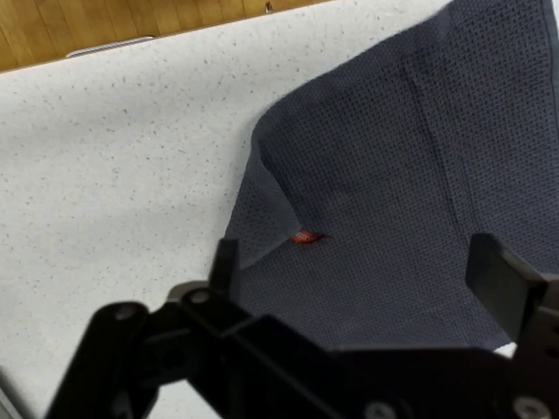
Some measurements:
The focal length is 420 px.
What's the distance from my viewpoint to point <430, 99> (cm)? 33.6 cm
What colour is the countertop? The countertop is whitish with small dark speckles.
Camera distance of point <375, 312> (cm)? 43.3 cm
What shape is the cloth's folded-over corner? The folded-over corner is roughly triangular.
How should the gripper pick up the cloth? Pinch a raised fold and lift gently.
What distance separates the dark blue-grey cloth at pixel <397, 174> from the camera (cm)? 36.6 cm
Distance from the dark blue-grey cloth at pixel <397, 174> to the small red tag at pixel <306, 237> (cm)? 9.9 cm
